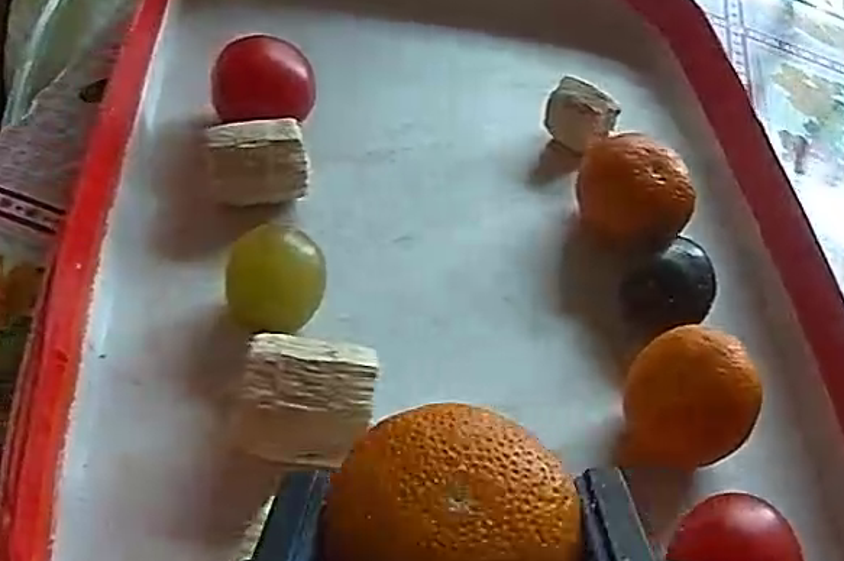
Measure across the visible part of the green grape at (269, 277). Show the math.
True size ~ 2.4 cm
Opposite edges: (224, 274), (324, 281)
Apparent size = sqrt((324 - 224)**2 + (281 - 274)**2) = 100 px
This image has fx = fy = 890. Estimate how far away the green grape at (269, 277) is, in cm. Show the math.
Depth = focal length * true size / apparent size = 890 * 2.4 / 100 = 21.4 cm
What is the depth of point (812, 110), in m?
0.37
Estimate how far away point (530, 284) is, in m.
0.26
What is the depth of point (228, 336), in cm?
22.0
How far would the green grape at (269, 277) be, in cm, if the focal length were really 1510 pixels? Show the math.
Depth = focal length * true size / apparent size = 1510 * 2.4 / 100 = 36.2 cm
